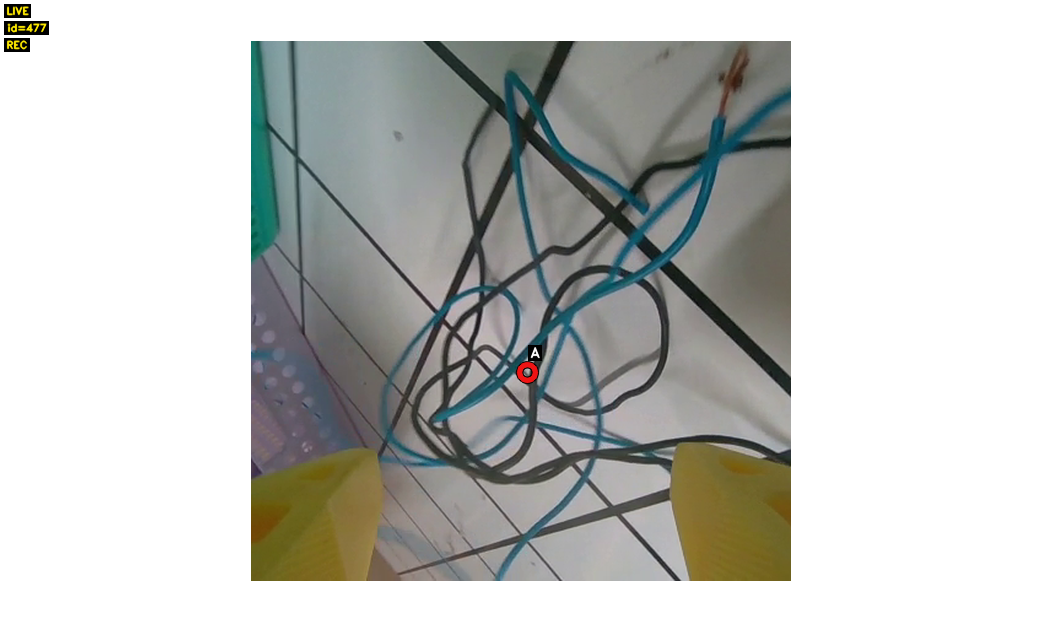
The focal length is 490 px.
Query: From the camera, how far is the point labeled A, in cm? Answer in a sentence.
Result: The estimated depth of the point labeled A from the camera is 17.5cm.
